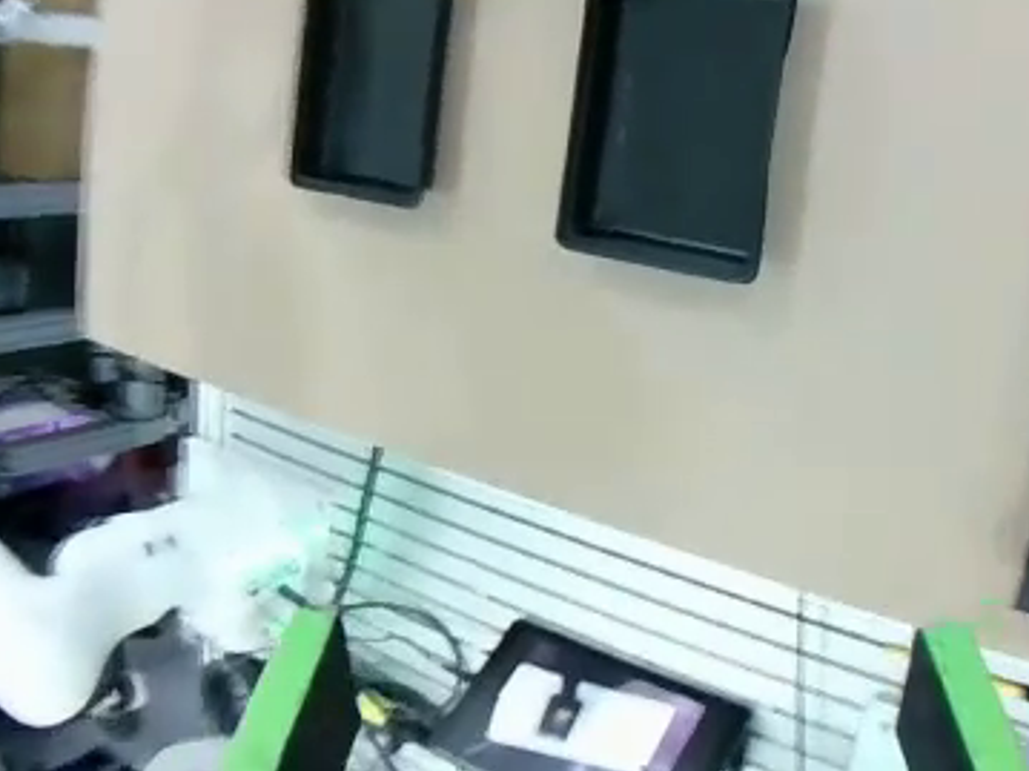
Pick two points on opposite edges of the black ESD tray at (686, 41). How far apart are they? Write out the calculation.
Actual span ≈ 12.7 cm
Edges: (576, 99), (775, 125)
Span in the image = √((775 − 576)² + (125 − 99)²) = 201 px
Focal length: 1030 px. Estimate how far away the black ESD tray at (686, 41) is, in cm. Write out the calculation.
Depth = focal length × actual span ÷ span in the image = 1030 × 12.7 ÷ 201 = 65.1 cm
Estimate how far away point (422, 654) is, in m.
1.01
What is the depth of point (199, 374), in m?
0.91
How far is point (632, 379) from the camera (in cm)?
67.9
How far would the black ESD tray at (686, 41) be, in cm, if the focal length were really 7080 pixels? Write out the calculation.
Depth = focal length × actual span ÷ span in the image = 7080 × 12.7 ÷ 201 = 447.3 cm
